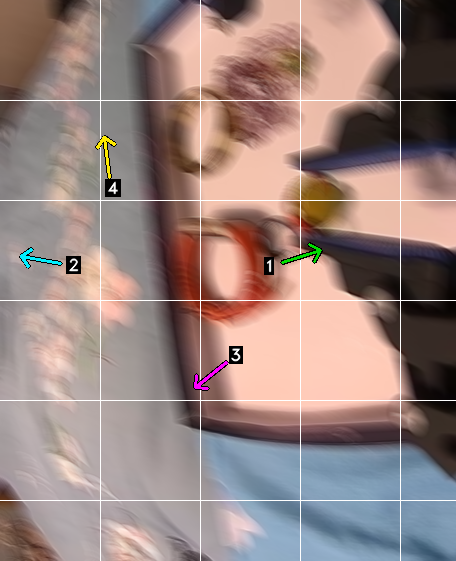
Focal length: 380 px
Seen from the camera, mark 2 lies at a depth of 95.7 centimeters.
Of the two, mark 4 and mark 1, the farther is mark 4.
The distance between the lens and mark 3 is 24.4 centimeters.
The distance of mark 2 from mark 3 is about 91.3 centimeters.
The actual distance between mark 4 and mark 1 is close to 51.4 centimeters.
